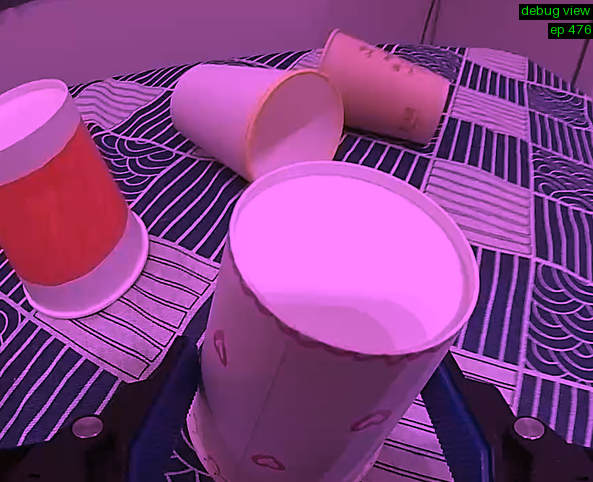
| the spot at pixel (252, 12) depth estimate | 83.4 cm |
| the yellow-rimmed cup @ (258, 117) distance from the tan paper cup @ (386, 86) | 10.7 cm |
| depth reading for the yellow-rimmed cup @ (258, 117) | 19.7 cm |
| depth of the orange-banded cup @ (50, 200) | 14.5 cm |
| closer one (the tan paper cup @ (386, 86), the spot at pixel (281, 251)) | the spot at pixel (281, 251) |
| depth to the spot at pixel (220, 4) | 79.9 cm |
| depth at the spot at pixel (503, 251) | 22.5 cm |
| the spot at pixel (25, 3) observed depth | 63.9 cm |
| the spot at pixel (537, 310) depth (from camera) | 19.8 cm |
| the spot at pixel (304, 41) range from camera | 92.3 cm |
